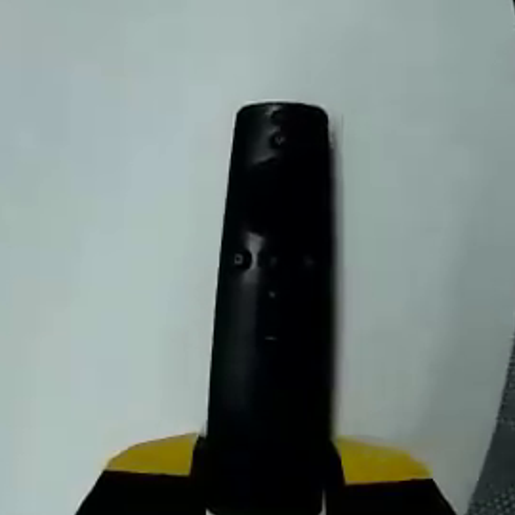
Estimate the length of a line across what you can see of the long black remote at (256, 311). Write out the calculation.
Real size ≈ 3.5 cm
Edges: (216, 310), (332, 313)
Size in the image = √((332 - 216)² + (313 - 310)²) = 116 px
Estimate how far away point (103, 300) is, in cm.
14.3
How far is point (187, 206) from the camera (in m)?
0.156
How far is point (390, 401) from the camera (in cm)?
12.7
